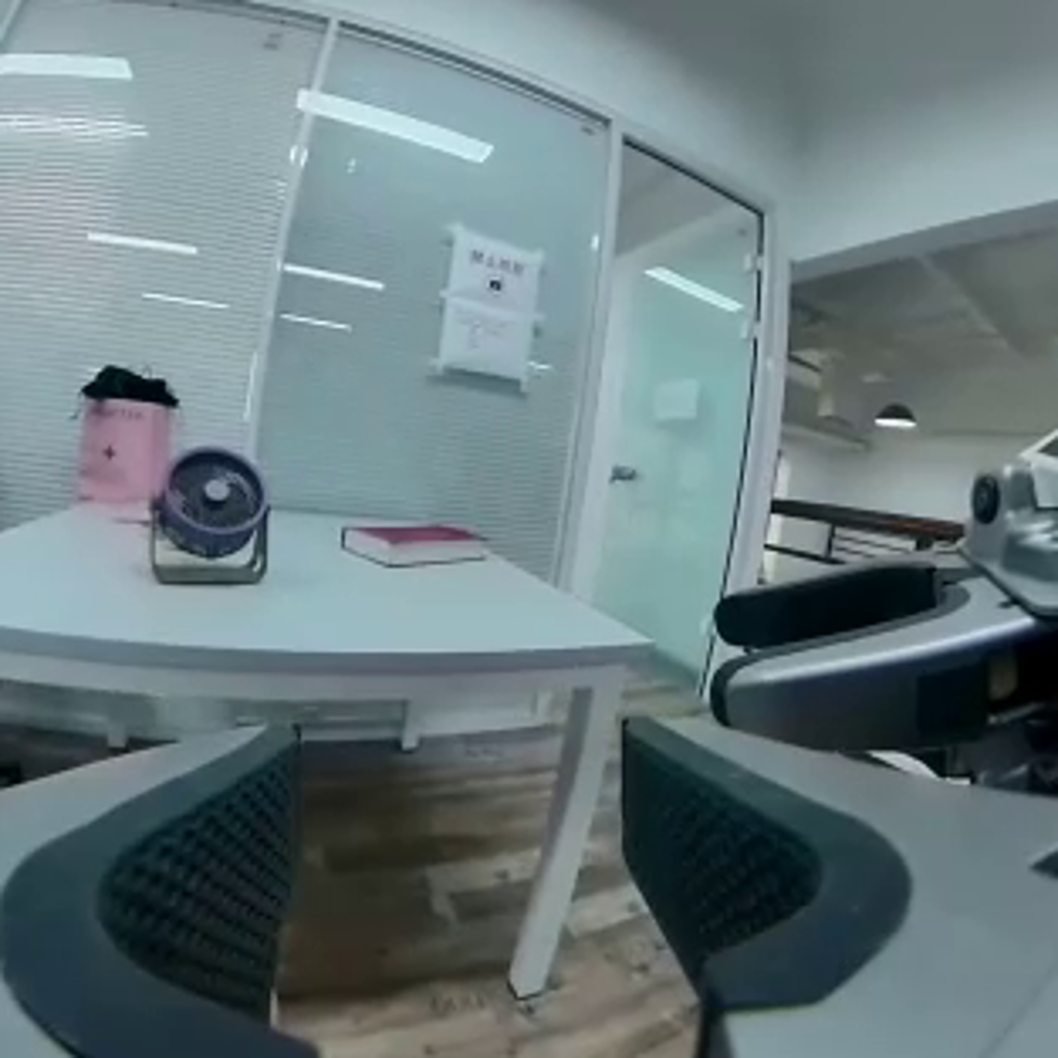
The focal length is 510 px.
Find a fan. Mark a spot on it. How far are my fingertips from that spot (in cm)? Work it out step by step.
Where the fingertips would meet: at (503, 724), depth ≈ 11.0 cm
Fan: at (214, 508), depth ≈ 69.9 cm
Ahead = object depth − fingertip depth = 69.9 − 11.0 = 58.9 cm
Right of the fingertips ≈ -37.8 cm
Down from the fingertips ≈ -2.5 cm
Straight-line distance = √(ahead² + right² + down²) = √(58.9² + (-37.8)² + (-2.5)²) = 70.0 cm
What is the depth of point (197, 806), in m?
0.059
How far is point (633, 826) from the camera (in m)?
0.084
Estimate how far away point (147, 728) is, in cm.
144.6
